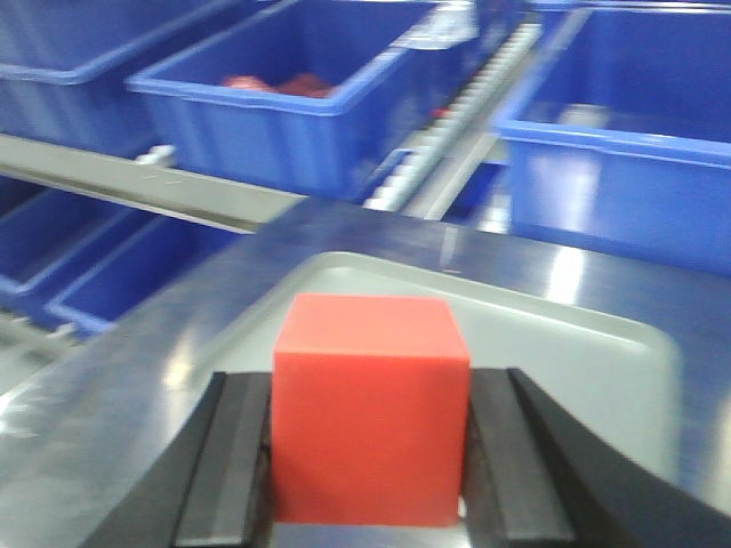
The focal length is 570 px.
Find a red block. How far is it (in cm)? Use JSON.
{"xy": [368, 404], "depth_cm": 9.9}
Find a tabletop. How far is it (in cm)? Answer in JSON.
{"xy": [150, 378], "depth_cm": 47.7}
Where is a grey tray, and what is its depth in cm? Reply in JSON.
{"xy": [571, 331], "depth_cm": 47.7}
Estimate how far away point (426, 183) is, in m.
0.91
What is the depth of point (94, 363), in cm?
51.1
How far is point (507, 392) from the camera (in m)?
0.10
